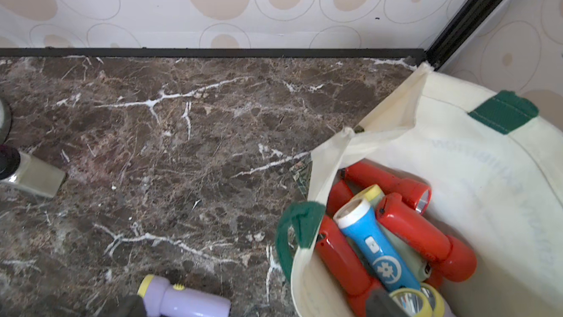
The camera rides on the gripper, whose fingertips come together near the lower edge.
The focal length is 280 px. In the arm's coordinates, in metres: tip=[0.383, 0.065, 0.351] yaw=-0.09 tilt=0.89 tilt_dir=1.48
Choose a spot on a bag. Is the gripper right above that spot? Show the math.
Bag: pixel (559, 299)
Where the gripper would land: (257, 289)
Offset right in the picture ≈ 0.282 m
Offset up in the picture ≈ -0.005 m
Picture right, in the arm's axes = (cos(yaw), sin(yaw)) = (cos(-0.09), sin(-0.09)) = (0.996, -0.090)
Picture up, in the arm's axes = (-sin(yaw), cos(yaw)) = (0.090, 0.996)
Move = offset right · picture right + offset up · picture up = 0.282 · (0.996, -0.090) + (-0.005) · (0.090, 0.996) = (0.280, -0.030) m
New position = tip + move = (0.383, 0.065) + (0.280, -0.030) = (0.663, 0.035) m
Distance to move = √(0.280² + (-0.030)²) = 0.282 m
Lined up (within 0.02 m)? 0.282 ≥ 0.02, so no
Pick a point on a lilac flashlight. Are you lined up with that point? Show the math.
Lilac flashlight: pixel (199, 308)
Where the gripper would land: (257, 289)
Offset right in the picture ≈ -0.075 m
Offset up in the picture ≈ -0.021 m
Picture right, in the arm's axes = (cos(yaw), sin(yaw)) = (cos(-0.09), sin(-0.09)) = (0.996, -0.090)
Picture up, in the arm's axes = (-sin(yaw), cos(yaw)) = (0.090, 0.996)
Move = offset right · picture right + offset up · picture up = -0.075 · (0.996, -0.090) + (-0.021) · (0.090, 0.996) = (-0.077, -0.014) m
New position = tip + move = (0.383, 0.065) + (-0.077, -0.014) = (0.306, 0.051) m
Distance to move = √((-0.077)² + (-0.014)²) = 0.078 m
Lined up (within 0.02 m)? 0.078 ≥ 0.02, so no
